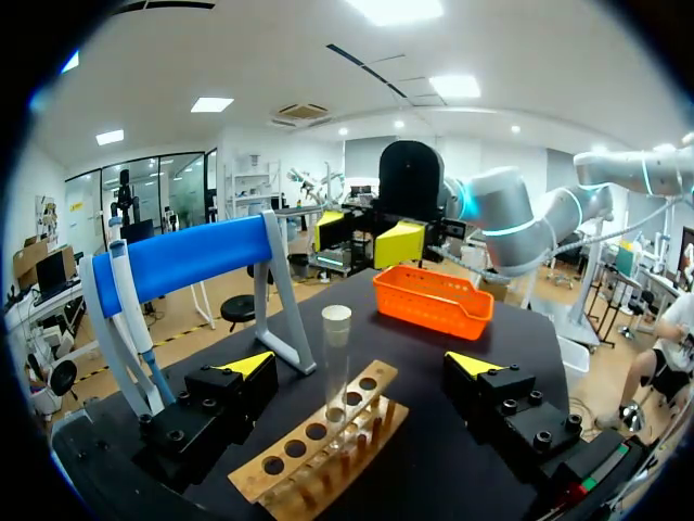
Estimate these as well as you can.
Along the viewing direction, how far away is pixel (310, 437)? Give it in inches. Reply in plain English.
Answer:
From where the picture was taken, pixel (310, 437) is about 10.0 in away.
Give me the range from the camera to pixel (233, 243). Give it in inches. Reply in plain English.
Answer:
The z-distance from the camera to pixel (233, 243) is 11.0 in.
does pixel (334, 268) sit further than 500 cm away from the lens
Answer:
No.
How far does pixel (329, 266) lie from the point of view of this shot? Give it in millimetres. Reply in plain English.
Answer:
The depth of pixel (329, 266) is 2865 mm.
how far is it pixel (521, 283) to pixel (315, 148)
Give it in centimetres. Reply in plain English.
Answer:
The actual distance between pixel (521, 283) and pixel (315, 148) is close to 549.7 cm.
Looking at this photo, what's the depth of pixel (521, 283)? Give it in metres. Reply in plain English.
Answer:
Pixel (521, 283) sits 2.569 m from the camera.
